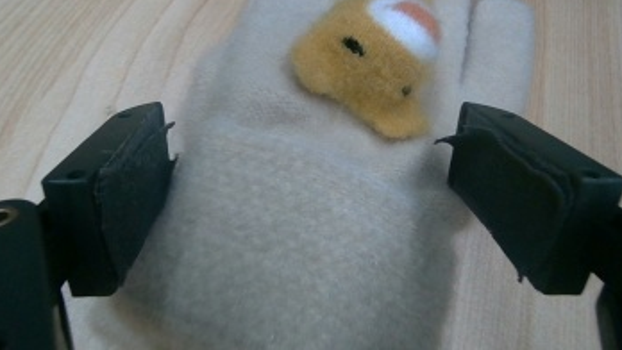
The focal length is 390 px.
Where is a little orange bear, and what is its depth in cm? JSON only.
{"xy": [374, 56], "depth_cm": 9.1}
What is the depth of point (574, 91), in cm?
15.7
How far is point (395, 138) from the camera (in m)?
0.096
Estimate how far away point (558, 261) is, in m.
0.068
